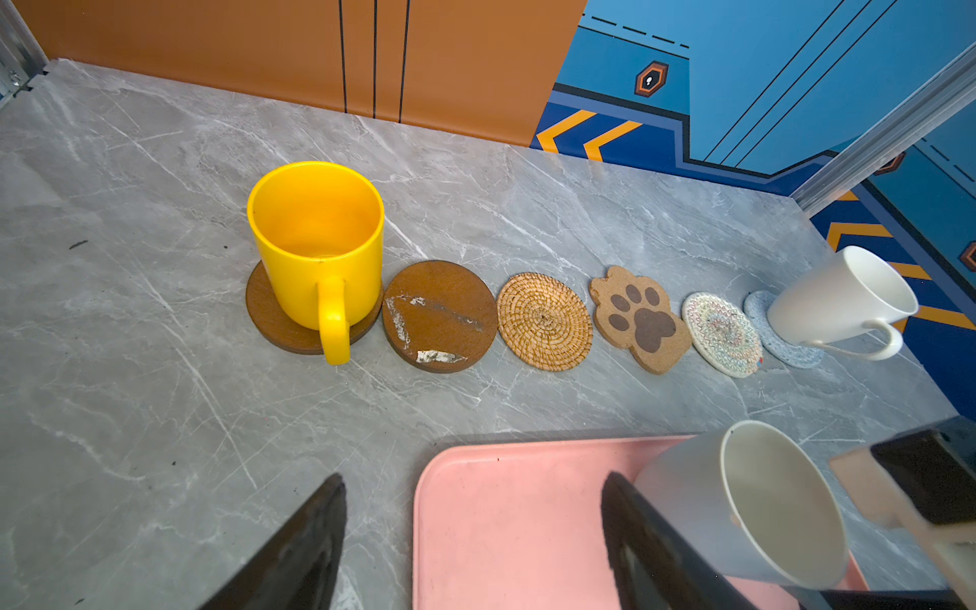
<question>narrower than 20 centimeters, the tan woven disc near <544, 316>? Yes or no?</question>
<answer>Yes.</answer>
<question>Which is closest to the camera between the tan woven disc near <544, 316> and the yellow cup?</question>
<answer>yellow cup</answer>
